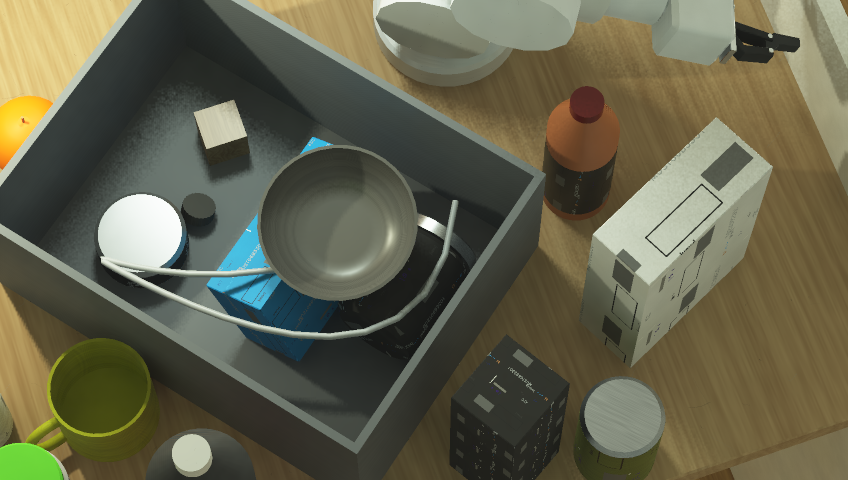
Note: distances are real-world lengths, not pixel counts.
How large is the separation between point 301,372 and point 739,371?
0.400 meters

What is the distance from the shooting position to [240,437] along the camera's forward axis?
2.247 metres

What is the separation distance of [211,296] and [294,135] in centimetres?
17.8

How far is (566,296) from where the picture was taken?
2.295 metres

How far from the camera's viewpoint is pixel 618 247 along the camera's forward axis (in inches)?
81.92

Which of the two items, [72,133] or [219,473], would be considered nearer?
[219,473]

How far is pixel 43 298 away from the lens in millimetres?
2252

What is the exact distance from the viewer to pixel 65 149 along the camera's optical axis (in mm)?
2246

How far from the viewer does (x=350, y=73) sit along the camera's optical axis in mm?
2202

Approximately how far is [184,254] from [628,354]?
0.418 metres

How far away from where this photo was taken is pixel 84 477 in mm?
2233

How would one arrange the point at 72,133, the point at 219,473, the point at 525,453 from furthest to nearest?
the point at 72,133 → the point at 525,453 → the point at 219,473

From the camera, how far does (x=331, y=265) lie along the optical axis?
7.167 ft

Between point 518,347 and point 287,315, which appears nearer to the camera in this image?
point 518,347

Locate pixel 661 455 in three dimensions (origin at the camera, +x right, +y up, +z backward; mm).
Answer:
(214, -194, -2239)

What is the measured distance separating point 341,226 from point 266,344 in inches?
5.62

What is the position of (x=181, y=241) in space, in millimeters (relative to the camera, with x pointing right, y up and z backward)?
(-222, -1, -2277)
